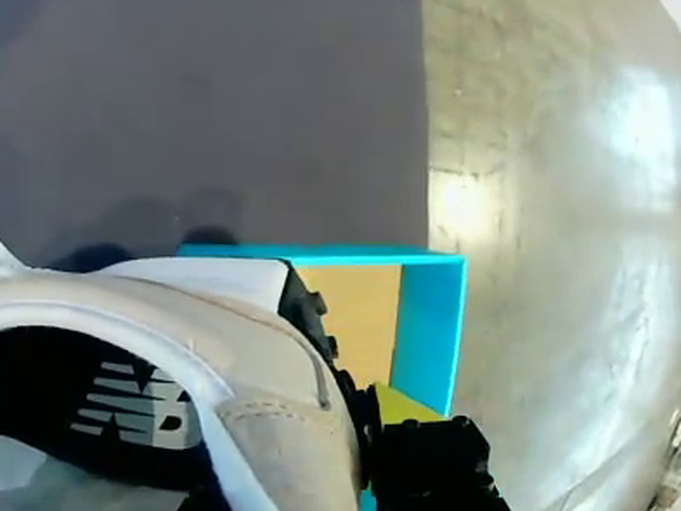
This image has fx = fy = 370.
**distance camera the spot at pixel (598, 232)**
1.96 m.

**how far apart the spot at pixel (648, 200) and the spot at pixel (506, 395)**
2.17 m.

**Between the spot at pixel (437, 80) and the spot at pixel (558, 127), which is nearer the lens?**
The spot at pixel (437, 80).

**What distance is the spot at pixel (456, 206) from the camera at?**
1.50 m.

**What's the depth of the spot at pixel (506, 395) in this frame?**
1.80 m.

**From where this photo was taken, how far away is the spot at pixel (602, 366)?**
2.23 m.

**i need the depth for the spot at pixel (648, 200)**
2.27 m.

